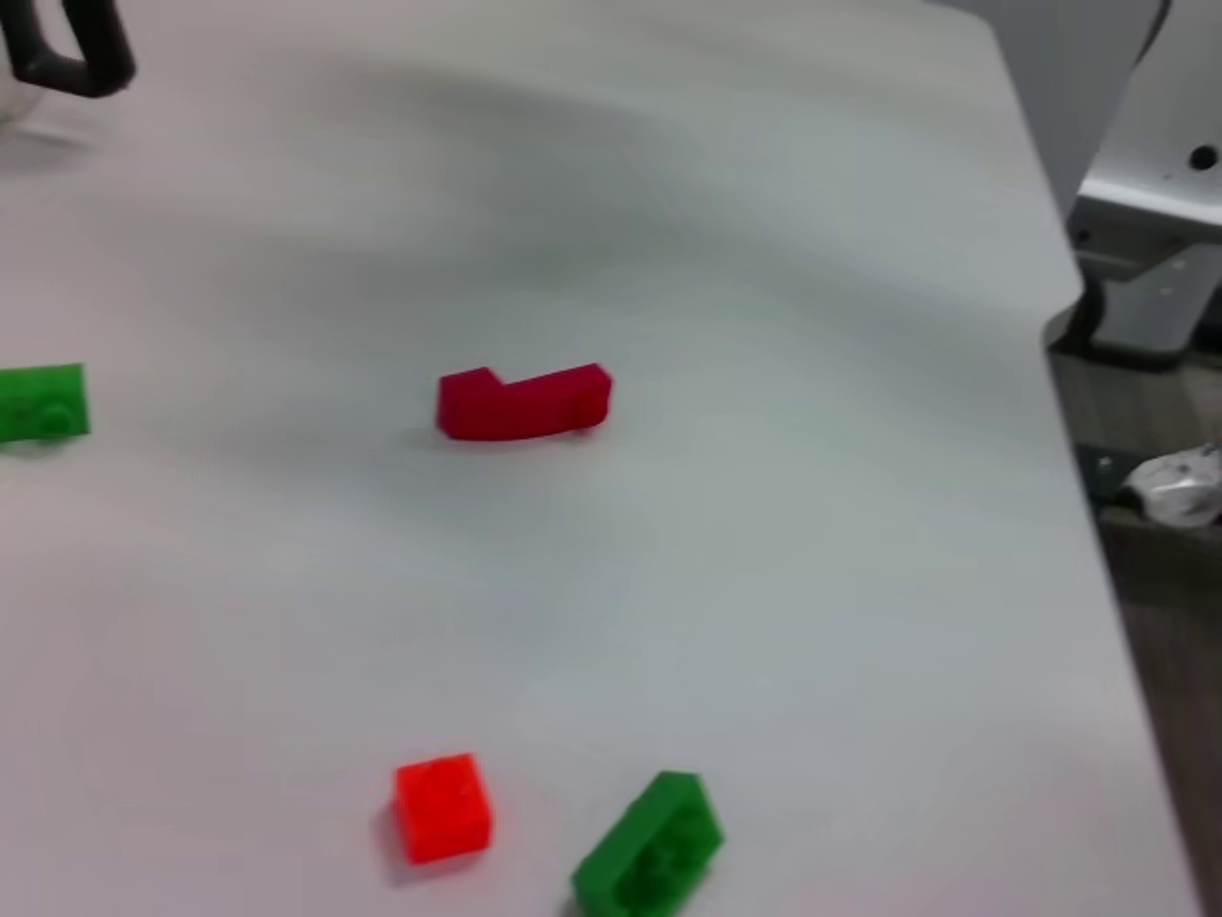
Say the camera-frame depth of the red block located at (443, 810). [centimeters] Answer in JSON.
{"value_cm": 21.8}
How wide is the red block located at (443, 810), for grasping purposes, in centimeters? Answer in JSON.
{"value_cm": 1.7}
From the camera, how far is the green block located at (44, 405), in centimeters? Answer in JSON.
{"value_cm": 28.9}
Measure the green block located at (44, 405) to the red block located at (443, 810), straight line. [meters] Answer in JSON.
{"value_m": 0.151}
